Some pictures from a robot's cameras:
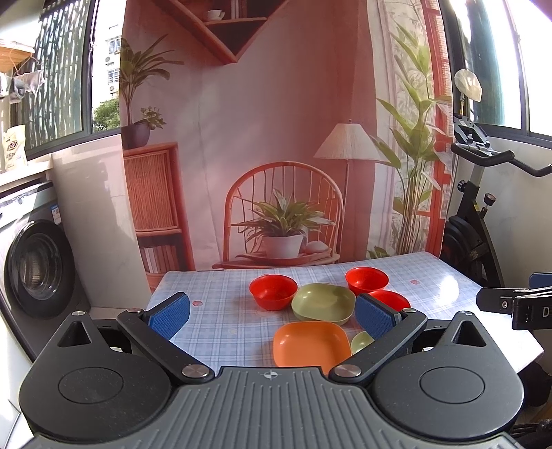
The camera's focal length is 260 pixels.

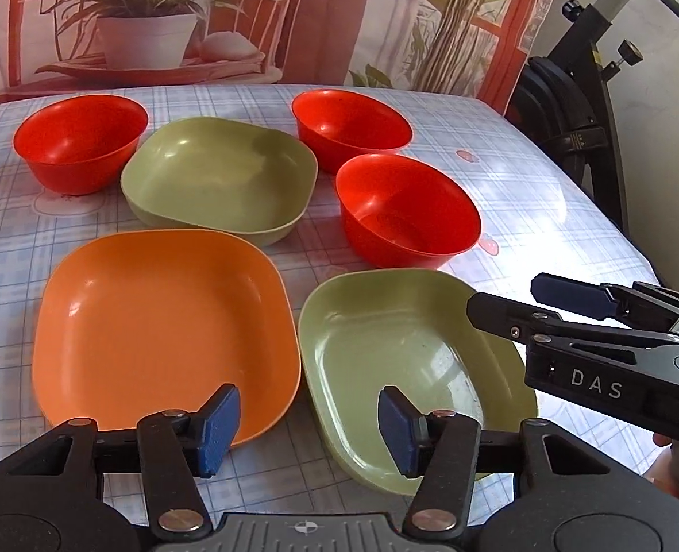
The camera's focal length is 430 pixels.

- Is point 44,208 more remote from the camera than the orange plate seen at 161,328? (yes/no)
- yes
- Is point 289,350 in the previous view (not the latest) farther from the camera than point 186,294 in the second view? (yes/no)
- yes
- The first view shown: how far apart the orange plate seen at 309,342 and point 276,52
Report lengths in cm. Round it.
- approx. 81 centimetres
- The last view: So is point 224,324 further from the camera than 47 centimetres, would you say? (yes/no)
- no
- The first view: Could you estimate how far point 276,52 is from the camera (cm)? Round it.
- approx. 67 centimetres
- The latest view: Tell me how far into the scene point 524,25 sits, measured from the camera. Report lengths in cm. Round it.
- approx. 69 centimetres
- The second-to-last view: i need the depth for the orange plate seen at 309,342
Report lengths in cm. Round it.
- approx. 50 centimetres
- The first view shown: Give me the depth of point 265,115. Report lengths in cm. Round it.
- approx. 74 centimetres
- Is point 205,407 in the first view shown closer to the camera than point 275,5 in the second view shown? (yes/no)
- yes
